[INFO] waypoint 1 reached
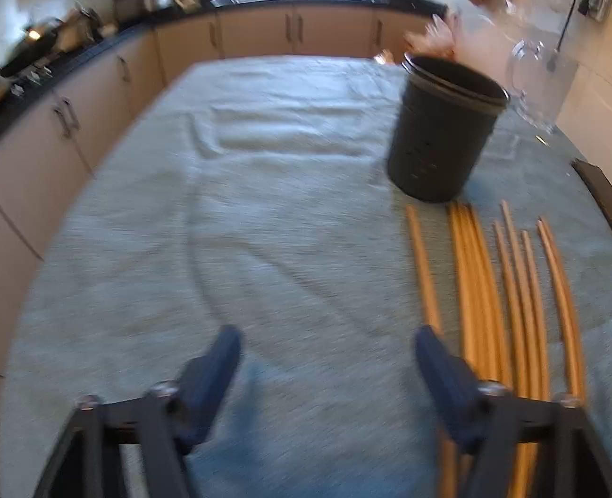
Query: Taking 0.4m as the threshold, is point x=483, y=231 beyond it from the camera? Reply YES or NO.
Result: NO
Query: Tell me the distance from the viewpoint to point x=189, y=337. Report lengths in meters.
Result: About 0.153m
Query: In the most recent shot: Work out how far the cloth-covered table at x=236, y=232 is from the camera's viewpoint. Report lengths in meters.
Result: About 0.200m
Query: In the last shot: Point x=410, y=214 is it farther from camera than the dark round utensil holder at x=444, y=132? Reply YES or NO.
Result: YES
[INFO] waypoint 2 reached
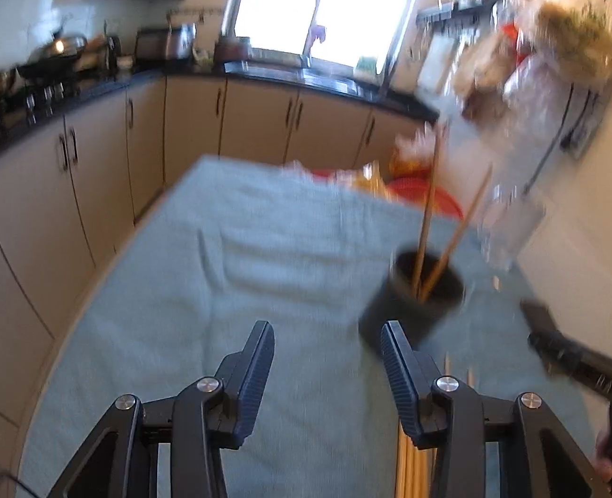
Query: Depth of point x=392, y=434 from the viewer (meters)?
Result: About 0.228m
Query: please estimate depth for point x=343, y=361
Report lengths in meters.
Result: About 0.285m
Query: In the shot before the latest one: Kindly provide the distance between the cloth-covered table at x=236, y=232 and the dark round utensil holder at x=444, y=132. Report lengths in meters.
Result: About 0.161m
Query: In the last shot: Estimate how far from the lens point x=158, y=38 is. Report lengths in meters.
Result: About 1.060m
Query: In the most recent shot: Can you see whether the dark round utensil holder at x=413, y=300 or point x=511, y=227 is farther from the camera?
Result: Point x=511, y=227
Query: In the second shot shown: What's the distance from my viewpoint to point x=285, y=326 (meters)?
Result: About 0.305m
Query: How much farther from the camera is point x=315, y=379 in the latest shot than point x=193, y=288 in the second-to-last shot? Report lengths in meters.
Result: 0.090m
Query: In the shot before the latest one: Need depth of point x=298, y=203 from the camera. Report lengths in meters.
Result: About 0.218m
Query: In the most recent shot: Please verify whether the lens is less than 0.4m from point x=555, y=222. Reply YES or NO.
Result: NO
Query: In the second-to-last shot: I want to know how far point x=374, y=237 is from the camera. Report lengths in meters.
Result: About 0.199m
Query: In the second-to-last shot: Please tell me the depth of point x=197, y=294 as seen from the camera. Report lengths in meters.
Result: About 0.171m
